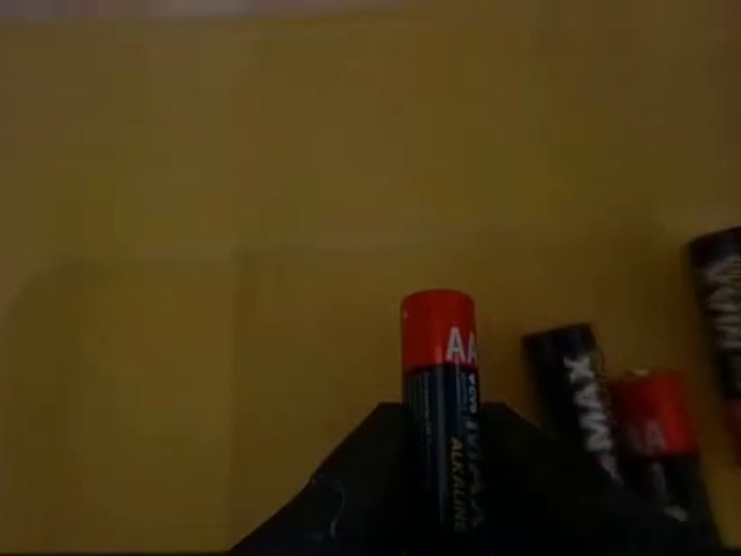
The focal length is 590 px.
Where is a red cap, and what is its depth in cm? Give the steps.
Pixel: (439, 330)
Edge pixels: (402, 332), (473, 328)
Apparent size = √((473 − 402)² + (332 − 328)²) = 71 px
Actual size ≈ 1.1 cm
Depth = focal length × actual size ÷ apparent size = 590 × 1.1 ÷ 71 = 9.1 cm
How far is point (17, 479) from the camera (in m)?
0.120
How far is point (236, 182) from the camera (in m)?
0.131
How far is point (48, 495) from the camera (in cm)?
11.9
